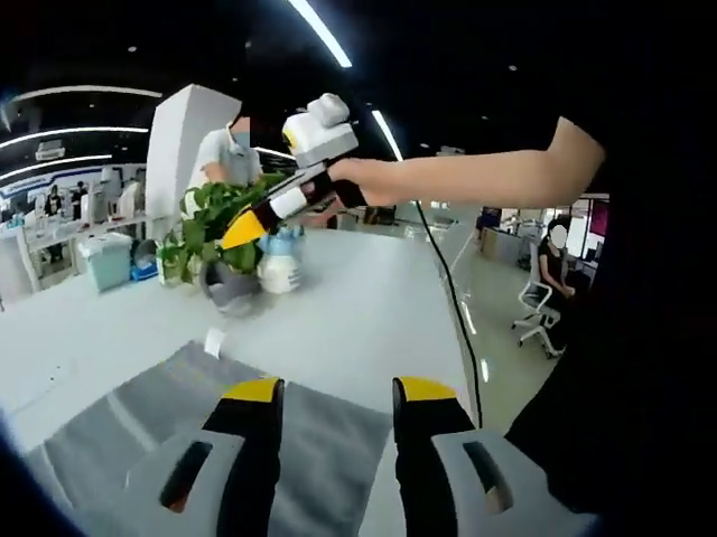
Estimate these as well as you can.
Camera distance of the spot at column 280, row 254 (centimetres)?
The depth is 53.7 centimetres.
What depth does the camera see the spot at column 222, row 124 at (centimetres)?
About 254.3 centimetres from the camera.
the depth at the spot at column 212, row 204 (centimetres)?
Roughly 47.5 centimetres from the viewpoint.
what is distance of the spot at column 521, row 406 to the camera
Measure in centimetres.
Approximately 98.4 centimetres.
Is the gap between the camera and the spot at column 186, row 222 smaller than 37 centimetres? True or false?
false
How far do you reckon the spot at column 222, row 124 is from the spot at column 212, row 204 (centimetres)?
Roughly 317.6 centimetres in a straight line.
